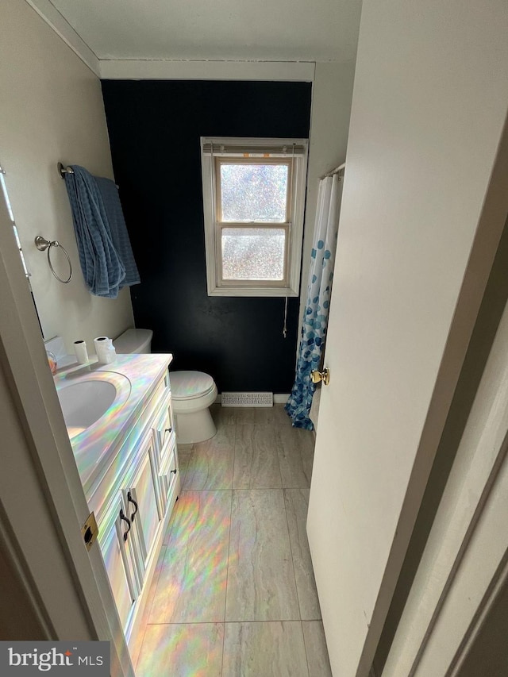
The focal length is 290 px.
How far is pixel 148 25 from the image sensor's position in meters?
1.45

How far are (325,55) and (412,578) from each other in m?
2.42

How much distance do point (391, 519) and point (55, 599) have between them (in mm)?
611

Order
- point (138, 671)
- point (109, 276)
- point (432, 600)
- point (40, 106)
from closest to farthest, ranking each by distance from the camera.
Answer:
1. point (432, 600)
2. point (138, 671)
3. point (40, 106)
4. point (109, 276)

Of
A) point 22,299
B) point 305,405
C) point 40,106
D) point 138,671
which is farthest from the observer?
point 305,405

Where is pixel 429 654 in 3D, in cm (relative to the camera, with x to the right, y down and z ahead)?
(32, 58, 54)

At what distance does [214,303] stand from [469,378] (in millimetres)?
1929

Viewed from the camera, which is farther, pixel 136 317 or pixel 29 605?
pixel 136 317

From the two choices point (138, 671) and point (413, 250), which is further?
point (138, 671)

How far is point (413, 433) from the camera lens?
0.52 m

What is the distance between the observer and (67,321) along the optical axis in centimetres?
148

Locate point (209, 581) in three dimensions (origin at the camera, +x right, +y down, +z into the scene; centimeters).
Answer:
(-20, 108, 130)

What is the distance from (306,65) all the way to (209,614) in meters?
2.85

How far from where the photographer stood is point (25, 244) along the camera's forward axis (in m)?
1.20

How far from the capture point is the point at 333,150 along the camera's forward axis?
1907mm

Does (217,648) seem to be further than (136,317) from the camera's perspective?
No

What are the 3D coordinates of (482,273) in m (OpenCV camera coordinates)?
(0.31, -0.09, 0.40)

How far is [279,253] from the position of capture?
7.16 ft

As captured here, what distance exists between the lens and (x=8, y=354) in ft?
1.19

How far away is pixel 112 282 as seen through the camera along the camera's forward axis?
5.46 feet

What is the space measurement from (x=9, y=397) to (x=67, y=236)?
140 centimetres

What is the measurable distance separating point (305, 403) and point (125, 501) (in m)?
1.50

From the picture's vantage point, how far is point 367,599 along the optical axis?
708 mm
